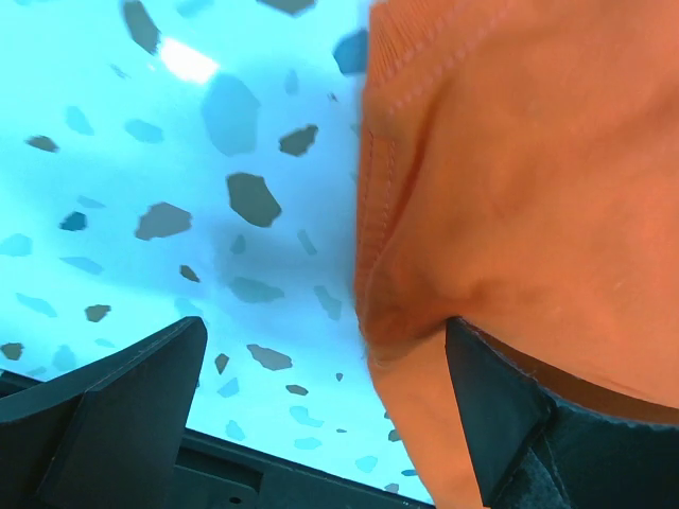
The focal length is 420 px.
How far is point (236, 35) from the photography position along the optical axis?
0.375 feet

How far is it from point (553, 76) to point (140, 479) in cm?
15.5

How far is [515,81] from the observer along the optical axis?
0.119 m

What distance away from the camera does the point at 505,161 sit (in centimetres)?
13.1

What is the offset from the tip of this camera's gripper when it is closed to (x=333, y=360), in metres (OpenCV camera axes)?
(0.003, 0.019, 0.030)

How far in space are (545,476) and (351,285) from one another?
0.094 m

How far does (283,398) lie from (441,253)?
102mm

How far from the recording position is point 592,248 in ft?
0.490

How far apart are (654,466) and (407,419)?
14.7 centimetres

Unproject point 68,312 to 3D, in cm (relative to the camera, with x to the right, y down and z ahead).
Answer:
(-11.2, 2.2, 16.5)

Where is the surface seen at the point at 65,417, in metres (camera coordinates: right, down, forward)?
(-0.050, 0.028, 0.073)

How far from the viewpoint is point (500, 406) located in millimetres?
99

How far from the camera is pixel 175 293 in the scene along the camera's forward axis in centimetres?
16.0

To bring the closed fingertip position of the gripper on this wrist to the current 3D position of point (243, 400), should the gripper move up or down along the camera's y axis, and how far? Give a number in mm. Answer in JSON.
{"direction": "down", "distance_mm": 42}

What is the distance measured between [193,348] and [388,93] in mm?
101

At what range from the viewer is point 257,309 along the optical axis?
0.164m

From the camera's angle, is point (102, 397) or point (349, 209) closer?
point (102, 397)

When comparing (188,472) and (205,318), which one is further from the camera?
(188,472)

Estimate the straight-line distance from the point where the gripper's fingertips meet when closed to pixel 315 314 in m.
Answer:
0.018

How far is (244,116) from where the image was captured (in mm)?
126

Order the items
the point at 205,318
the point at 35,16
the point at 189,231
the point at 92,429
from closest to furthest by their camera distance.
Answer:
the point at 92,429
the point at 35,16
the point at 189,231
the point at 205,318

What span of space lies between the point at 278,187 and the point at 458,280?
0.235 feet

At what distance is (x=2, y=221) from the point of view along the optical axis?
144 mm

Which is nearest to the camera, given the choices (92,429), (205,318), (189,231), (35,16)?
(92,429)

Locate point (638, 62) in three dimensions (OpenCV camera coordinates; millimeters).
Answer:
(83, -56, 117)

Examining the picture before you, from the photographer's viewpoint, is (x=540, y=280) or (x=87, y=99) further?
(x=540, y=280)

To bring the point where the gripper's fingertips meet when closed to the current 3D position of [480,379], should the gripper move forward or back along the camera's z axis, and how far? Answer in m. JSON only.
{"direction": "back", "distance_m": 0.036}
